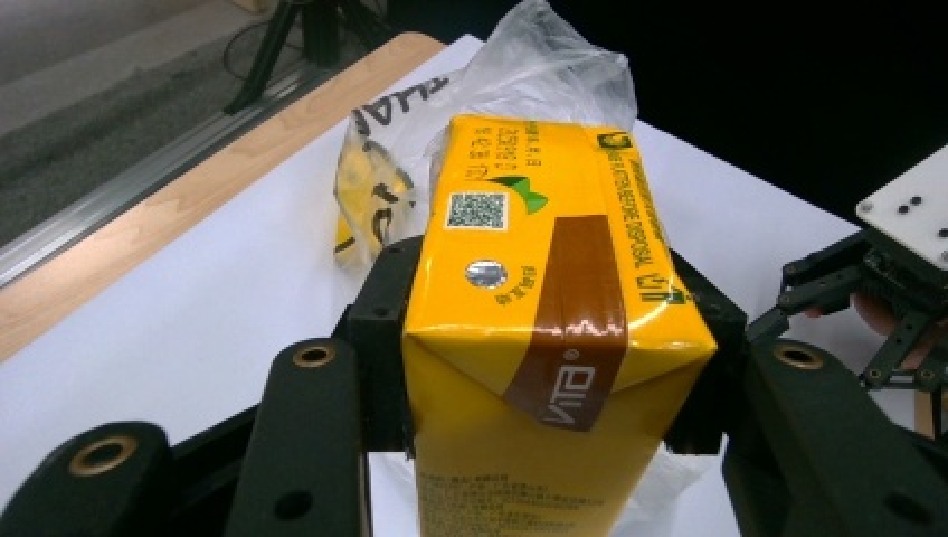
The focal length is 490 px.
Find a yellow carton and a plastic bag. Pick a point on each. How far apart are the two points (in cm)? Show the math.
Yellow carton: pixel (557, 345), depth ≈ 6.7 cm
Plastic bag: pixel (537, 74), depth ≈ 38.3 cm
Offset across the image ≈ 16.9 cm
Depth offset = 38.3 - 6.7 = 31.6 cm
Total distance = √(offset across the image² + depth offset²) = √(16.9² + 31.6²) = 35.8 cm
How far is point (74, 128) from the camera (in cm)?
124.1
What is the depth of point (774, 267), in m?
0.414
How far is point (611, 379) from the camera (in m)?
0.071
